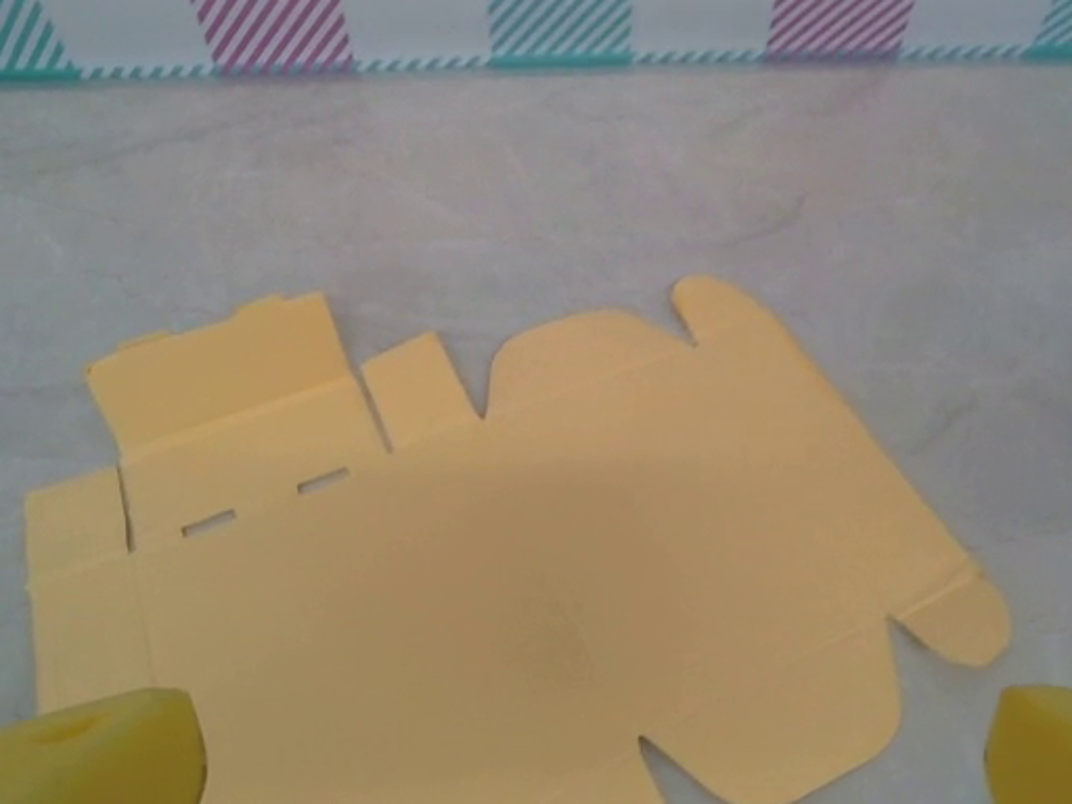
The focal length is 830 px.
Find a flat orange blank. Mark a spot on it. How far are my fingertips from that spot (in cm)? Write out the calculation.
Where the fingertips would meet: at (594, 732), depth ≈ 9.3 cm
Flat orange blank: at (537, 587), depth ≈ 30.1 cm
Forward = object depth − fingertip depth = 30.1 − 9.3 = 20.8 cm
Right of the fingertips ≈ -1.9 cm
Down from the fingertips ≈ 2.5 cm
Distance = √(forward² + right² + down²) = √(20.8² + (-1.9)² + 2.5²) = 21.0 cm
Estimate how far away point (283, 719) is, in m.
0.273
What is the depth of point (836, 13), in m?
0.505
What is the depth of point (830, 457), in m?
0.334
